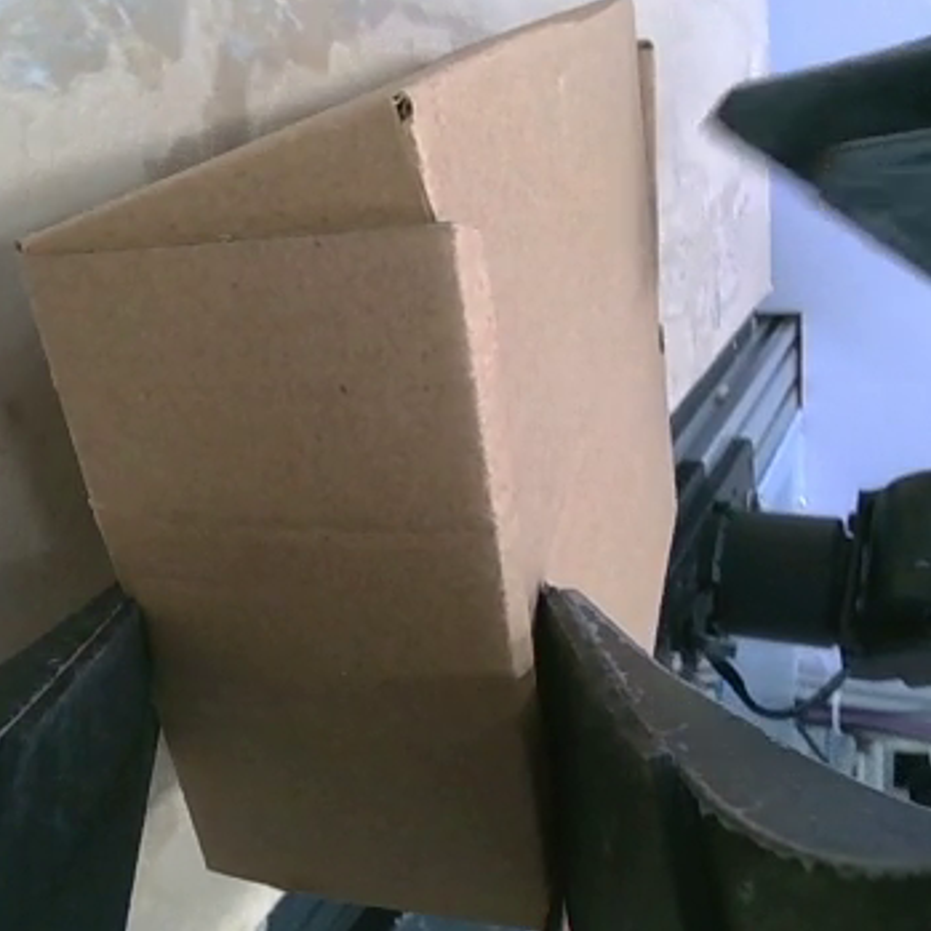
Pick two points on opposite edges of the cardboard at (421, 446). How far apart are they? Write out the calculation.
Real size ≈ 8.3 cm
Endpoints: (319, 117), (541, 830)
Size in pixels = √((541 − 319)² + (830 − 117)²) = 747 px
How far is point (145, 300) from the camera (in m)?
0.109
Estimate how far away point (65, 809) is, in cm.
10.0
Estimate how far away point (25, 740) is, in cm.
9.0
